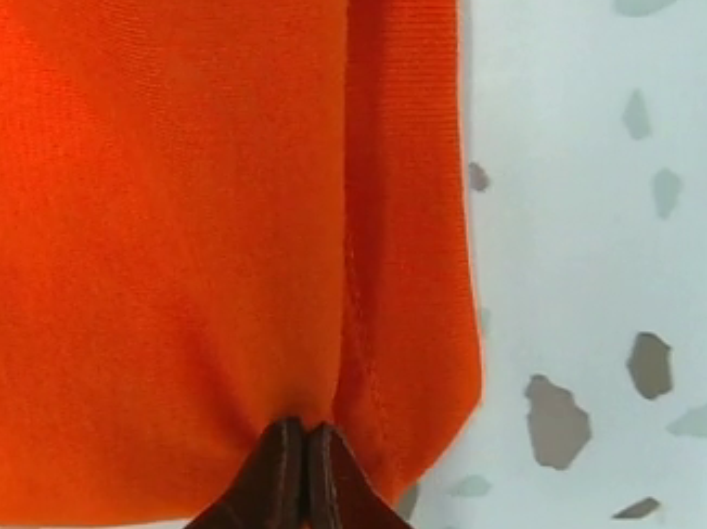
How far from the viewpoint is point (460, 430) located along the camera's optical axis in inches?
6.32

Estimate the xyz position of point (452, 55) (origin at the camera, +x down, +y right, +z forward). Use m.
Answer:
(-0.033, 0.016, 0.140)

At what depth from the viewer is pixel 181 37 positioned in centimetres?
13.5

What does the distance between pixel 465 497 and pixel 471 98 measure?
0.08 metres

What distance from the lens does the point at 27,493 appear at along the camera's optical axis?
6.00 inches

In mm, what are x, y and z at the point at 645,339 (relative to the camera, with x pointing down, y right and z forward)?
(14, 54, 159)

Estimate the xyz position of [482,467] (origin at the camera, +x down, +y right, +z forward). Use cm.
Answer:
(4.0, 2.5, 16.6)

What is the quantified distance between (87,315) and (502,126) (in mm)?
77

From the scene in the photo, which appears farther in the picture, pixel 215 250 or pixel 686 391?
pixel 686 391

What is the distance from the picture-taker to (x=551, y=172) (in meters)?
0.15

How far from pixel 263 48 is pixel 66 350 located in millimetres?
61

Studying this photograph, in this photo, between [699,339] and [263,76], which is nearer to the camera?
[263,76]

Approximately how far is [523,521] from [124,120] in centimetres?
10.8

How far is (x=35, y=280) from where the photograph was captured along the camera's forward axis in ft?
0.47

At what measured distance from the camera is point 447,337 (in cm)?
15.2

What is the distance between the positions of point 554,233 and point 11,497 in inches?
4.34

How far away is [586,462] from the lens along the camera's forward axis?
166 mm

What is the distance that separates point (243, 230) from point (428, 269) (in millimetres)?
32

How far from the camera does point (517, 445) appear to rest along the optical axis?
16.4cm

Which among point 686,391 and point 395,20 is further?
point 686,391

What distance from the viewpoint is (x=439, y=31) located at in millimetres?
139
